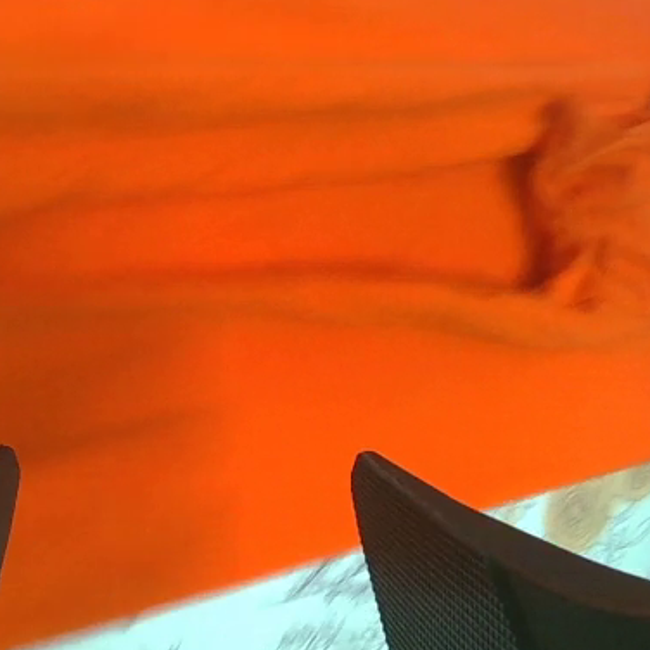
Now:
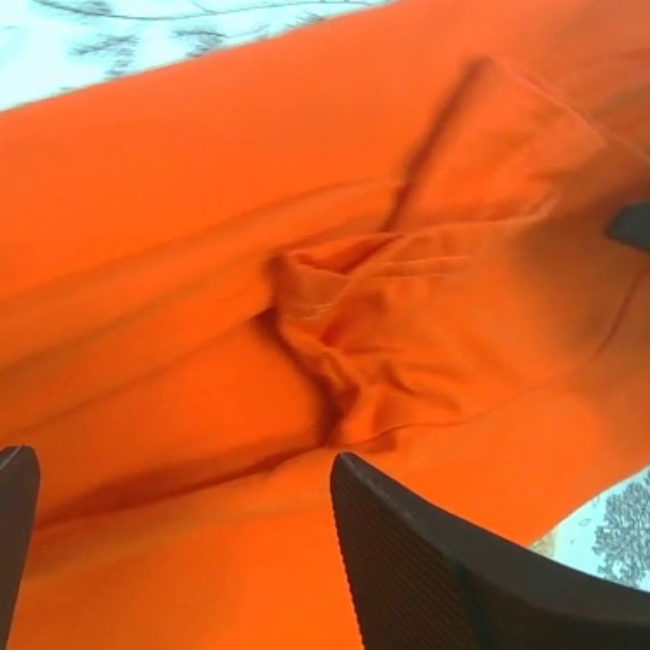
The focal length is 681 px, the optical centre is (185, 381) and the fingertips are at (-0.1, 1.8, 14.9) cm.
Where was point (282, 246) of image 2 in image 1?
[560, 98]
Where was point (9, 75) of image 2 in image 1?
out of view
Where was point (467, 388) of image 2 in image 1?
out of view
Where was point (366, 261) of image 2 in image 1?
[628, 134]
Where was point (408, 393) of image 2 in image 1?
[614, 274]
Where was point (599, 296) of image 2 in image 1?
out of view
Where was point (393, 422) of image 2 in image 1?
[595, 294]
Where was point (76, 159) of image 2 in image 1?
out of view
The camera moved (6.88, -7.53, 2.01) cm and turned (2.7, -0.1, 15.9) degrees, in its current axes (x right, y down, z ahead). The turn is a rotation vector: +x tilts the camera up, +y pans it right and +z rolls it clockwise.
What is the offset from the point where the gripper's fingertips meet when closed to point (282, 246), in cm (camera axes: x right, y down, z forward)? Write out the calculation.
Same point in image 1: (560, 98)
Lens distortion: small
Without the rotation = (560, 98) rotated by (-2.7, 0.1, -15.9) degrees = (468, 45)
Shift in y = 45 - 246 = -201 px
Pixels from centre = 45 - 381 = -336 px
Depth = (focal length * move down - pixels from centre * move ahead) / shift = (681 * (-7.53) - (-336) * 2.01) / (-201) = (-5127.93 - (-675.36)) / (-201) = -4452.57 / (-201) = 22.2 cm
Right of the camera = (x - centre x) * depth / focal length = (282 - 185) * 22.2 / 681 = 3.2 cm
Down from the camera = (y - centre y) * depth / focal length = (246 - 381) * 22.2 / 681 = -4.4 cm
From the fingertips = (right, down, depth) - fingertips = (3.2, -4.4, 22.2) - (-0.1, 1.8, 14.9) = (3.3, -6.2, 7.3) cm
Would the fingertips close on that exact spot? no
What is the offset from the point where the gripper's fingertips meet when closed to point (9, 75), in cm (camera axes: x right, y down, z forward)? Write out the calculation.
Same point in image 1: out of view, so can't triangulate
Depth ~ 19.2 cm
Right of the camera = (x - centre x) * depth / focal length = (9 - 185) * 19.2 / 681 = -5.0 cm
Down from the camera = (y - centre y) * depth / focal length = (75 - 381) * 19.2 / 681 = -8.6 cm
From the fingertips = (right, down, depth) - fingertips = (-5.0, -8.6, 19.2) - (-0.1, 1.8, 14.9) = (-4.9, -10.4, 4.3) cm
Would the fingertips close on that exact spot? no
